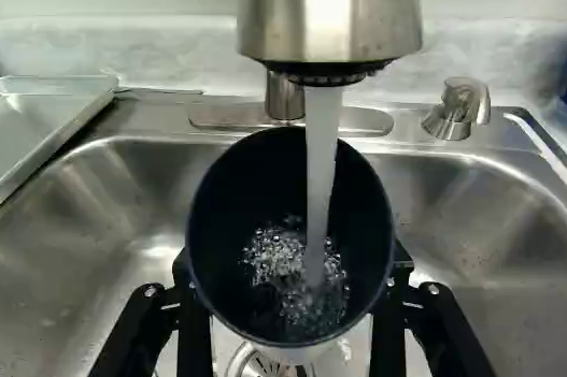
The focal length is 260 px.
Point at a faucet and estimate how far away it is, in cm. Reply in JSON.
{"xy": [438, 122], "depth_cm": 29.9}
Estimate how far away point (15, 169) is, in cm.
24.3
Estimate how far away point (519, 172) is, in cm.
25.9
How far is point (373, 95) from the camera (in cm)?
36.5
